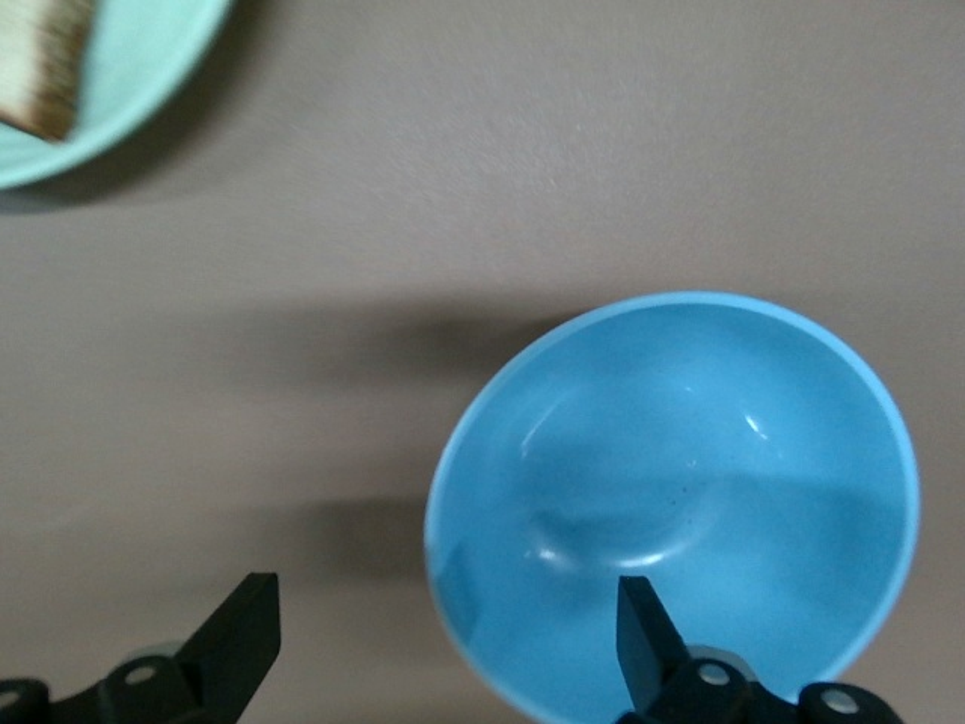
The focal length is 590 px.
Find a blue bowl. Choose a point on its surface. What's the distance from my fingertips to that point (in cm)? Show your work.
Where the fingertips would meet: at (450, 589), depth ≈ 16.4 cm
Blue bowl: at (695, 441), depth ≈ 19.9 cm
Ahead = object depth − fingertip depth = 19.9 − 16.4 = 3.5 cm
Right of the fingertips ≈ 8.1 cm
Down from the fingertips ≈ -3.7 cm
Distance = √(ahead² + right² + down²) = √(3.5² + 8.1² + (-3.7)²) = 9.6 cm
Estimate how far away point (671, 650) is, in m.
0.115
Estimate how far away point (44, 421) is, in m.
0.206
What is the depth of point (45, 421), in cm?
20.6
